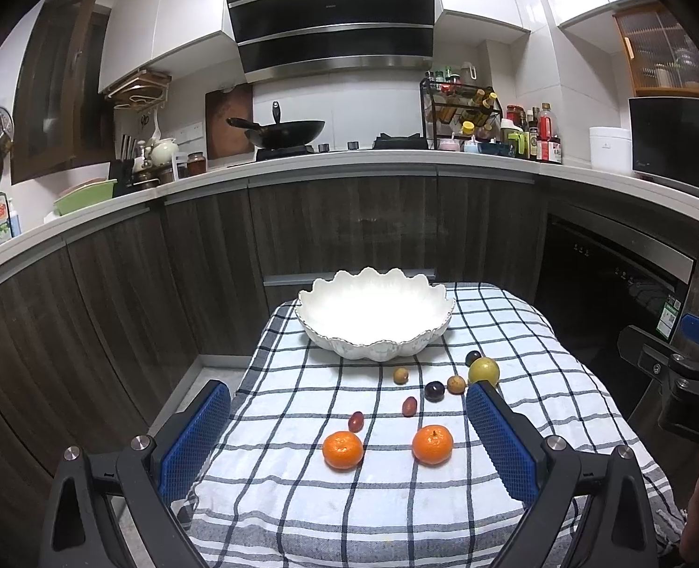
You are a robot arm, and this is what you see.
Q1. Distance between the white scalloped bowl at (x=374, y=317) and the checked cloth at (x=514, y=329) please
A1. 28.5 centimeters.

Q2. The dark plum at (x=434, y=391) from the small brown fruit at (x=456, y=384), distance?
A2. 3.5 centimeters.

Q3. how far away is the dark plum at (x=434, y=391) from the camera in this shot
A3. 35.7 centimeters.

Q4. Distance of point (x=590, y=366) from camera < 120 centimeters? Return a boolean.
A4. True

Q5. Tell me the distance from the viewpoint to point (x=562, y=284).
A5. 73.1 centimeters.

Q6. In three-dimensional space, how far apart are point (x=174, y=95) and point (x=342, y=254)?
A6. 137.2 centimeters.

